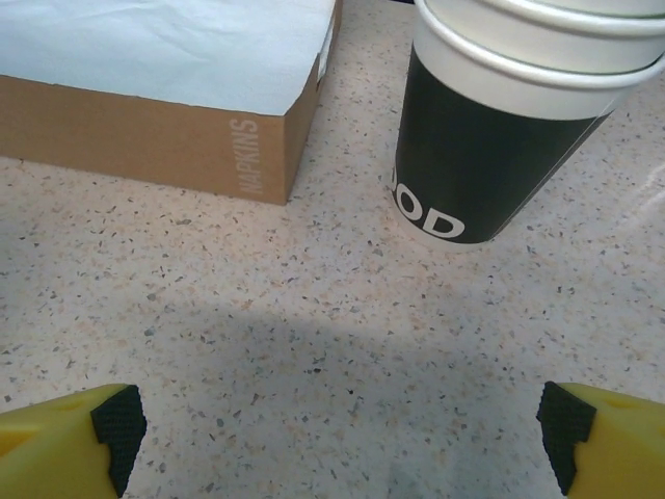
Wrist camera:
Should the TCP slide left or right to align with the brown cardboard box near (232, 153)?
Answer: left
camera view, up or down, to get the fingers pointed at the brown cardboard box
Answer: up
